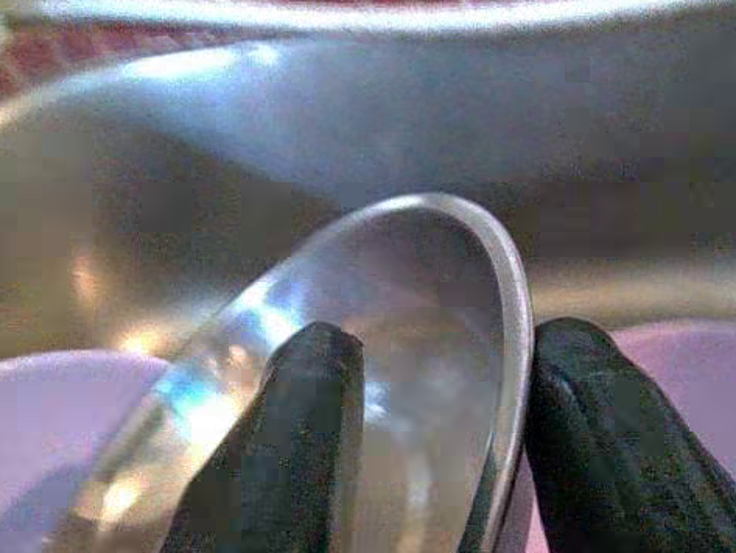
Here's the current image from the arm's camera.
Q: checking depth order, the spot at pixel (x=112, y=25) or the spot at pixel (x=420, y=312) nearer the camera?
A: spot at pixel (x=420, y=312)
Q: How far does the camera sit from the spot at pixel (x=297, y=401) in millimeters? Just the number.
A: 74
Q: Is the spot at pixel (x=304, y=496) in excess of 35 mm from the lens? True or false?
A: true
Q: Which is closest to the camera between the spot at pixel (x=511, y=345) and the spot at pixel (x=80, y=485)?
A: spot at pixel (x=511, y=345)
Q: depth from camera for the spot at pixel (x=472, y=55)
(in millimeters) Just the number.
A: 227
